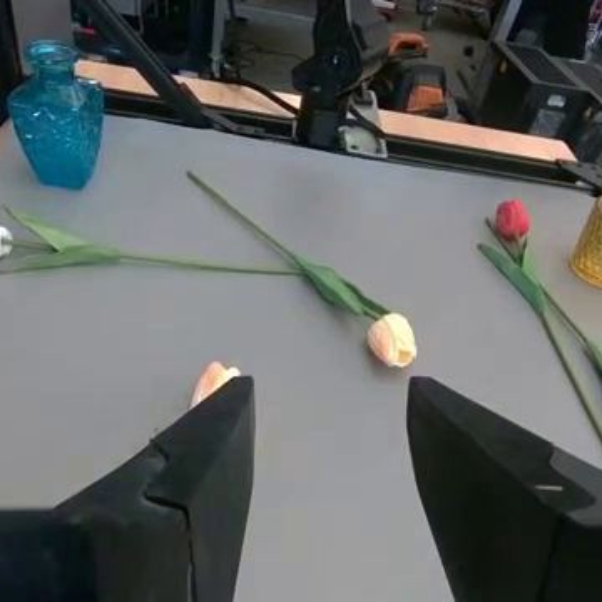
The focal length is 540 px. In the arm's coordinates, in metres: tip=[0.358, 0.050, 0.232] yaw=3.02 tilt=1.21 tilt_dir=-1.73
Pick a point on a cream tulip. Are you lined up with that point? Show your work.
Cream tulip: pixel (390, 335)
Going straight down, the gripper lands: below the image
Offset right in the image ~ 0.093 m
Offset up in the image ~ 0.228 m
Image right, in the arm's axes = (cos(yaw), sin(yaw)) = (cos(3.02), sin(3.02)) = (-0.993, 0.121)
Image up, in the arm's axes = (-sin(yaw), cos(yaw)) = (-0.121, -0.993)
Move = offset right * image right + offset up * image up = 0.093 * (-0.993, 0.121) + 0.228 * (-0.121, -0.993) = (-0.120, -0.215) m
Target = tip + move = (0.358, 0.050) + (-0.120, -0.215) = (0.238, -0.165) m
Length of the move = sqrt((-0.120)**2 + (-0.215)**2) = 0.246 m
Lined up (within 0.02 m)? 0.246 >= 0.02, so no
